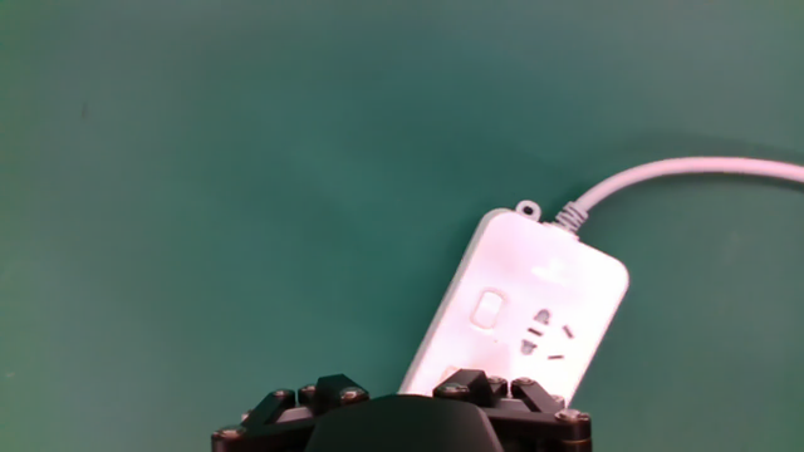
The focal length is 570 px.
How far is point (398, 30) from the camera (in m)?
0.29
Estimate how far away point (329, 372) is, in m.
0.30
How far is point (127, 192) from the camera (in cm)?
29.6
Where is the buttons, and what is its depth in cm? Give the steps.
Pixel: (489, 309)
Endpoints: (480, 327), (493, 293)
Span in the image = sqrt((493 - 480)^2 + (327 - 293)^2) = 36 px
Real span ≈ 1.8 cm
Distance from the camera = focal length * real span / span in the image = 570 * 1.8 / 36 = 28.5 cm
